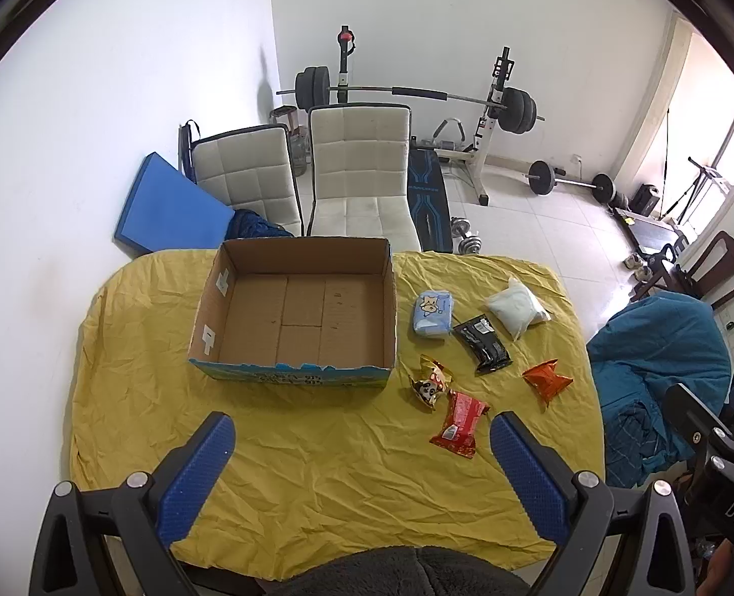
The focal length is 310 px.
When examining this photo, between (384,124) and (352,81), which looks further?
(352,81)

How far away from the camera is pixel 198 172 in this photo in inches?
36.77

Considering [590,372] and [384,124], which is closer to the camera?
[590,372]

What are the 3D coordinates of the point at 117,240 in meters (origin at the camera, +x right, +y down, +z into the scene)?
(-0.660, -0.171, 0.617)

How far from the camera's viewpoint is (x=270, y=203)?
1.10m

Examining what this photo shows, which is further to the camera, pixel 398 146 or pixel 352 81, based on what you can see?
pixel 352 81

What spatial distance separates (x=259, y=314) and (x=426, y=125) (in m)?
2.01

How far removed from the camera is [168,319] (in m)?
0.57

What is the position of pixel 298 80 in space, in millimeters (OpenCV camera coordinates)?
(-382, -1256, 1424)

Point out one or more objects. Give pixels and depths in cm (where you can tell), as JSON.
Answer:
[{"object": "dark fuzzy garment", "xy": [390, 590]}, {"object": "blue mat", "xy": [168, 210], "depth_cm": 75.8}, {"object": "table", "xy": [309, 464], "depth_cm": 44.3}]

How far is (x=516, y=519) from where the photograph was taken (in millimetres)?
386

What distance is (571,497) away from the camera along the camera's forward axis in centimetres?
5.8

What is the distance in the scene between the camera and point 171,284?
62.5 cm

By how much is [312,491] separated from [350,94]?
214.0 centimetres

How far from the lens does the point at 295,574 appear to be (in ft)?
1.09

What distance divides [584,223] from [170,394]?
2.68 metres

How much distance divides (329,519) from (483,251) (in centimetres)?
161.1

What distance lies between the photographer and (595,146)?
1.89m
